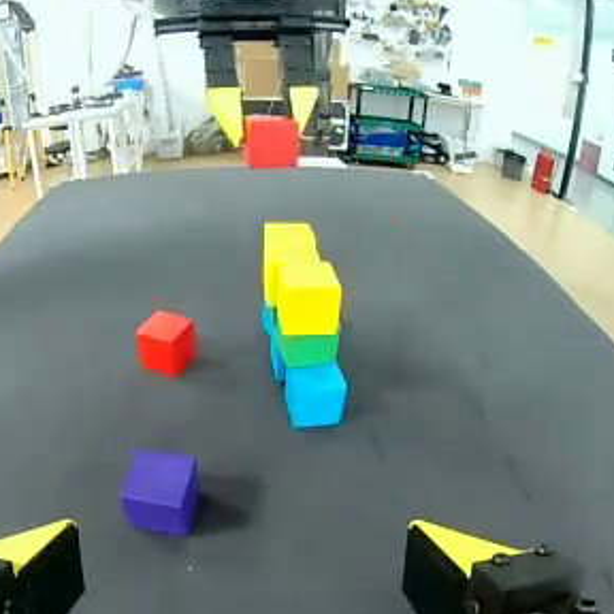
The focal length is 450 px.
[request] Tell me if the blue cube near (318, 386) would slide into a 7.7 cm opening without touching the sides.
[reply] Yes.
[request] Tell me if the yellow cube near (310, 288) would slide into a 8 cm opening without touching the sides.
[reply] Yes.
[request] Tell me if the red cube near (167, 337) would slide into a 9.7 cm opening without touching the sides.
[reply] Yes.
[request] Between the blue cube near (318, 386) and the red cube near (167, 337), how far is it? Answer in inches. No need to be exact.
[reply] 4 in.
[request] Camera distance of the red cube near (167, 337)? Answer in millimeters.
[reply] 290 mm.
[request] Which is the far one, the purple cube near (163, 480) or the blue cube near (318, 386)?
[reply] The blue cube.
